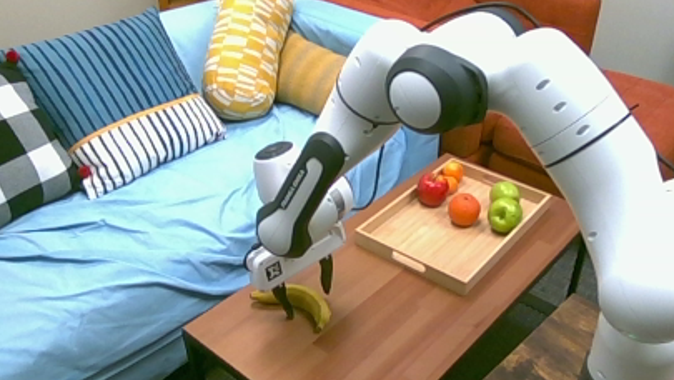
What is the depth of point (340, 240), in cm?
125.9
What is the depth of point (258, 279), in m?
1.166
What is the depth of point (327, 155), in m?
0.902
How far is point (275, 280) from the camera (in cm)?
119.2
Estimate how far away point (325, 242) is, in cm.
123.6
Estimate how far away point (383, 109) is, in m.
0.861
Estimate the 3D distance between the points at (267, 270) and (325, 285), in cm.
16.4
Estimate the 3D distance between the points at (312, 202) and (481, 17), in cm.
35.2
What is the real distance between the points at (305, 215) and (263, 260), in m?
0.225
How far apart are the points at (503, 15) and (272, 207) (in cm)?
43.8
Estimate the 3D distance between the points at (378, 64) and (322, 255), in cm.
50.9
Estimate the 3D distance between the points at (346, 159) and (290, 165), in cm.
19.9
